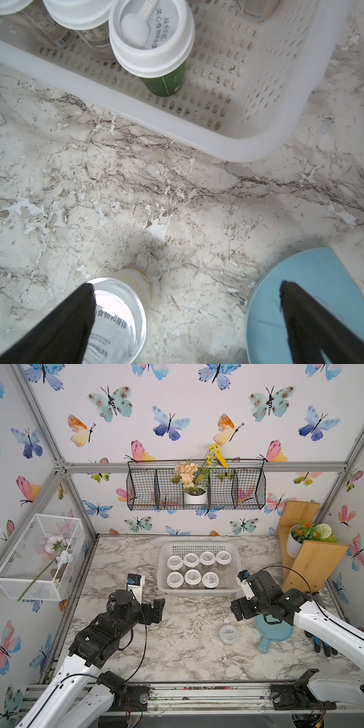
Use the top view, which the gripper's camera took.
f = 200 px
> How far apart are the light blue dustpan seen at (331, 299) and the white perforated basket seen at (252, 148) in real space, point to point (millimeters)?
189
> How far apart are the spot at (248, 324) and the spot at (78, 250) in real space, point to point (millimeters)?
196
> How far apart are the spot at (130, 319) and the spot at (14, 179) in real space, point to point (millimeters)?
212
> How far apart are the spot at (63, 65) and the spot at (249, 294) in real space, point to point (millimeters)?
331
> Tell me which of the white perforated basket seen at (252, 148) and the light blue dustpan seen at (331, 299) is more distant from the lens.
light blue dustpan
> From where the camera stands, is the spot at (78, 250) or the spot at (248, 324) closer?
spot at (248, 324)
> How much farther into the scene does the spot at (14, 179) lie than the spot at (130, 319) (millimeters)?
84
